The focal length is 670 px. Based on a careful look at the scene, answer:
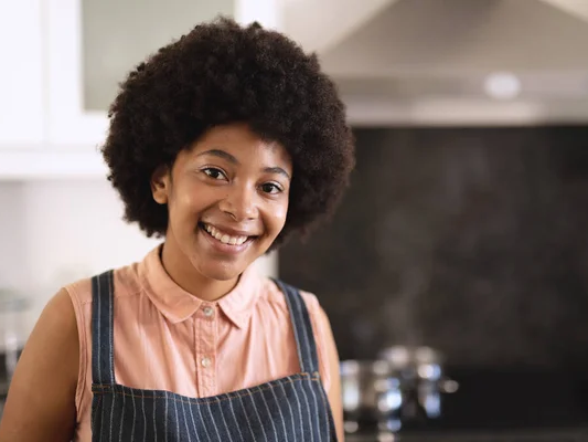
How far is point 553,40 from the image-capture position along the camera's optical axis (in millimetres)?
1392

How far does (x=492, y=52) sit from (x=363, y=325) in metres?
0.87

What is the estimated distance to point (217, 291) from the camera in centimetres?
88

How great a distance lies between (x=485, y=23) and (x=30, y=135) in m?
0.98

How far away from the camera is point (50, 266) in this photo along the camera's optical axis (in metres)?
1.86

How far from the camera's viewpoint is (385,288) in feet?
6.27

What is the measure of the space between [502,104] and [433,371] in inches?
28.9

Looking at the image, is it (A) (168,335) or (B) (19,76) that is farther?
(B) (19,76)

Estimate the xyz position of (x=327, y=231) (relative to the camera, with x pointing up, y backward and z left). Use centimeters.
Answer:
(-3, -187, -9)

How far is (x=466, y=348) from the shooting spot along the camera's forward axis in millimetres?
1940

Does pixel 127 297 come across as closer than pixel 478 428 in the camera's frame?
Yes

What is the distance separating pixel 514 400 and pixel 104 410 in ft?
4.00

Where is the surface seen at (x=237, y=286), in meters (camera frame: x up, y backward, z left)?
(-0.09, -0.91, 0.08)

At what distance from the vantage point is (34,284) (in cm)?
186

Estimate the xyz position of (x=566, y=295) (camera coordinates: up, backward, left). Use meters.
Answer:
(-0.21, -1.92, -0.78)

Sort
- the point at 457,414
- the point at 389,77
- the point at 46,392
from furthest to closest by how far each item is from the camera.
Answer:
the point at 457,414 → the point at 389,77 → the point at 46,392

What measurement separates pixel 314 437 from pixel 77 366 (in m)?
0.32

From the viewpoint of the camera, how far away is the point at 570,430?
1.48 m

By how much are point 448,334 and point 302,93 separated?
1329 mm

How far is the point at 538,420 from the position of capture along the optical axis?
154 cm

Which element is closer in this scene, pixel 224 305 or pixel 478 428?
pixel 224 305

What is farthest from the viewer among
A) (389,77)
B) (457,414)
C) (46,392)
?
(457,414)

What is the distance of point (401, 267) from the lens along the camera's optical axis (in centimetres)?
191
